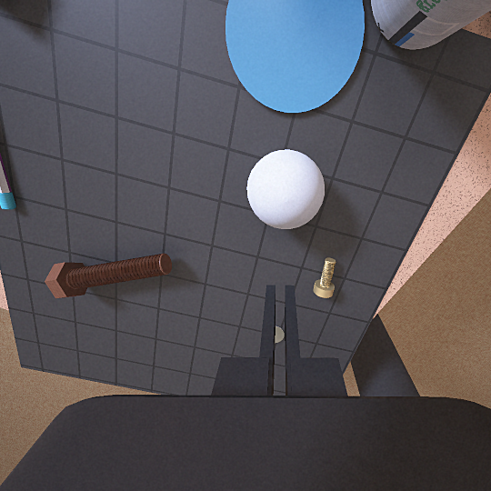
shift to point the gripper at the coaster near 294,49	Right by 9 millimetres and up by 125 millimetres.
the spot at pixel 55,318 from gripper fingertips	298 millimetres.
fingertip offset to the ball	Right by 3 millimetres, up by 40 millimetres and forward by 63 millimetres.
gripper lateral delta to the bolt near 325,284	Right by 41 millimetres.
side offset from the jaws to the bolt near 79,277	Left by 180 millimetres.
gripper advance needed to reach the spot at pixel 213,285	120 millimetres.
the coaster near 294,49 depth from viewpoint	171 millimetres.
